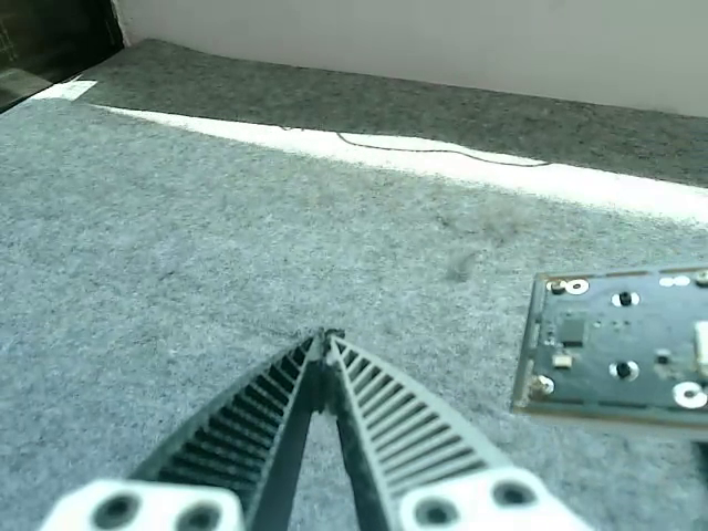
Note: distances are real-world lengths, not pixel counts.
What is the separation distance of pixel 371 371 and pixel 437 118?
12.83 inches

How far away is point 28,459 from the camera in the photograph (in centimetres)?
20.9

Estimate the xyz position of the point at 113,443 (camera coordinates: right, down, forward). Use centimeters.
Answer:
(-10.3, 7.6, 21.3)

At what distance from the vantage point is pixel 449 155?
0.360m

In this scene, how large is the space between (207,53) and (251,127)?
0.552 feet

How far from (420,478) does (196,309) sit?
0.209 meters

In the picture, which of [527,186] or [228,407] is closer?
[228,407]

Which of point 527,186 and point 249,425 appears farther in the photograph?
point 527,186

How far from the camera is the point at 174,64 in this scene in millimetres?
498

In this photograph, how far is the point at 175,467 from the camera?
0.081 meters

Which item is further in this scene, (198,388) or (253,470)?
(198,388)

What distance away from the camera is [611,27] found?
14.56 inches

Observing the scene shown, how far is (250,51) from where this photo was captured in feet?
1.651

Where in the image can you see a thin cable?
(444, 151)

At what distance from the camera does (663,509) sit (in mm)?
183

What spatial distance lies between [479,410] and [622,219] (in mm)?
165

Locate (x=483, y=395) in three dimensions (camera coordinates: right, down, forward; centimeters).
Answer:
(5.7, 5.7, 22.0)

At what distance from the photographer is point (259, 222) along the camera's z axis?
0.315m
